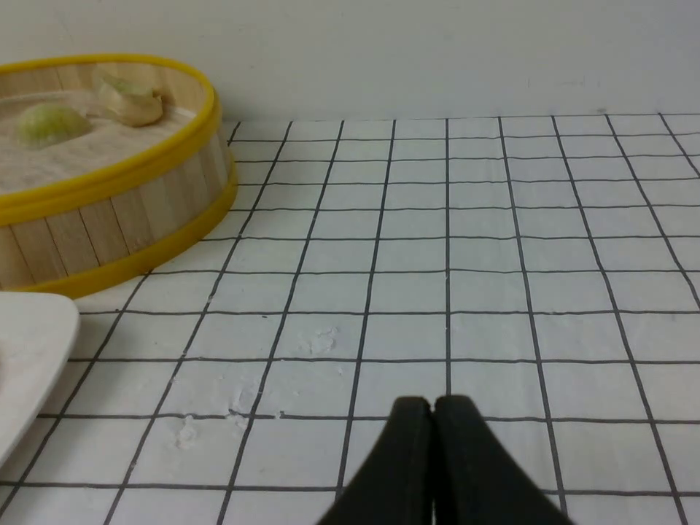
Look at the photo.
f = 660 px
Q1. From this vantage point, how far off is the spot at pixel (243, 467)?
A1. about 11.9 in

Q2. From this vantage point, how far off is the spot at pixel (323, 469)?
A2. about 11.7 in

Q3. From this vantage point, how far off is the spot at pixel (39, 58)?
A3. about 22.4 in

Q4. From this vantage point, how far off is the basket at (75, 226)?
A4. about 15.4 in

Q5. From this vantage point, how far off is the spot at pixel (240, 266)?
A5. about 16.9 in

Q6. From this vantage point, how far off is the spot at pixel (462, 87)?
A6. about 23.0 in

